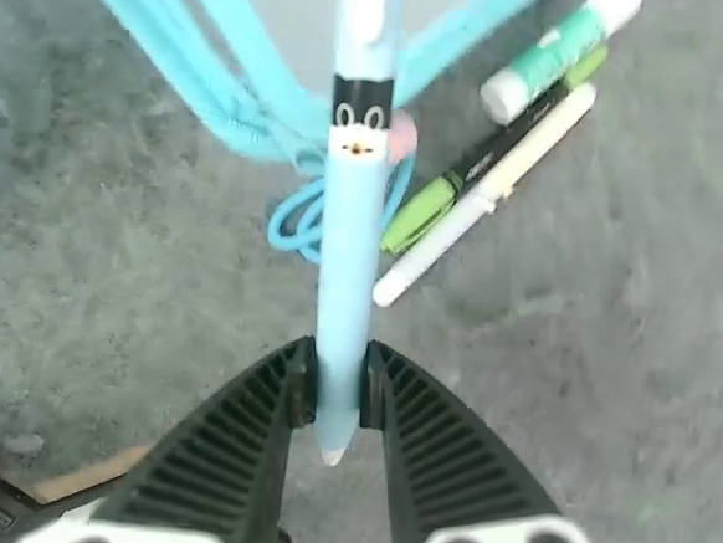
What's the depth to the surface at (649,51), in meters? 0.270 m
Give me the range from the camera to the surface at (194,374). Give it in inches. 9.8 in
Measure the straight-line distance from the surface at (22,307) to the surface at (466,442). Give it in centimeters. 21.3 cm
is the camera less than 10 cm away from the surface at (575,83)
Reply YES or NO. NO
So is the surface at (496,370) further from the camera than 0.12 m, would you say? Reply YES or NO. YES
